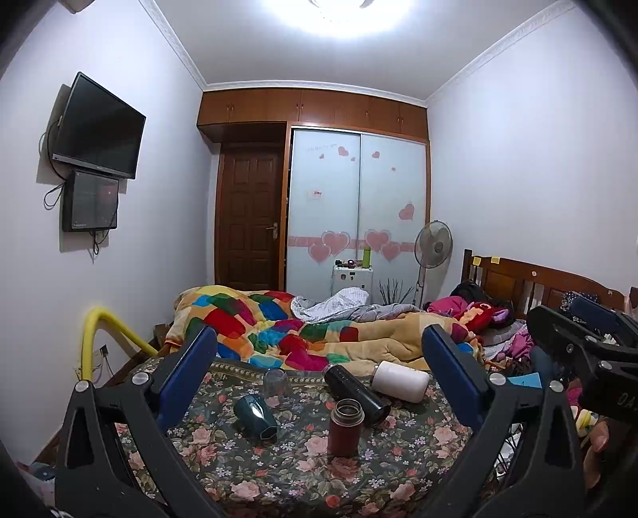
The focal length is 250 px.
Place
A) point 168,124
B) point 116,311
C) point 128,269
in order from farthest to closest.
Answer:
point 168,124 > point 128,269 > point 116,311

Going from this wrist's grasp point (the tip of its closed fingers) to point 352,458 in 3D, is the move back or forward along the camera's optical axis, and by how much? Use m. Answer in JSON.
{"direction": "forward", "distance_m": 0.213}

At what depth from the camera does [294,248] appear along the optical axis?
2414 millimetres

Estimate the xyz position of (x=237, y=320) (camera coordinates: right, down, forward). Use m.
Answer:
(-0.348, 0.268, 0.970)

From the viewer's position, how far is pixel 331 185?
2.368 metres

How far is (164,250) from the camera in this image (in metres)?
1.805

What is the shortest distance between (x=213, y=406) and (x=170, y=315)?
1788mm

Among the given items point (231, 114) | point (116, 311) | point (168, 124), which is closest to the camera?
point (116, 311)

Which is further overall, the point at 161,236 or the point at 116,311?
the point at 161,236

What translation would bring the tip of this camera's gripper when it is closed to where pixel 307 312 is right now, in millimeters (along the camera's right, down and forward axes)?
(-64, 257, 1125)

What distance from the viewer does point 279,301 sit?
1318mm

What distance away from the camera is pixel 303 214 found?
2.384 metres

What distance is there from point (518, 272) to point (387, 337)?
0.978m

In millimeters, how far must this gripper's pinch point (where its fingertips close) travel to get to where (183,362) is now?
74

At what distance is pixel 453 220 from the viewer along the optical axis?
6.516 ft

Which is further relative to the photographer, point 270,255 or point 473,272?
point 270,255

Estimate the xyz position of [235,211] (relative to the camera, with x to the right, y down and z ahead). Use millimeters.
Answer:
(-1042, -565, 2882)

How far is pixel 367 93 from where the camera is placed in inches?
86.57

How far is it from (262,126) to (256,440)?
2.651 m

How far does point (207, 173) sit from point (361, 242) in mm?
2026

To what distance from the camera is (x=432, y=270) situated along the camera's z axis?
2.363 meters

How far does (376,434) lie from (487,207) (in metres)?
1.751

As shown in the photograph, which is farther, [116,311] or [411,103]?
[411,103]

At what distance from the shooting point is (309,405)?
0.502 metres

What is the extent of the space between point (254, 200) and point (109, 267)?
2.030 metres

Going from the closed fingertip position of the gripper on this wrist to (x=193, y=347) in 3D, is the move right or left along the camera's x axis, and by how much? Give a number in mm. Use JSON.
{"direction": "left", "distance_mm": 58}

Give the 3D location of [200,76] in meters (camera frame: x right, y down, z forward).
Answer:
(-1.218, -1.847, 1.774)
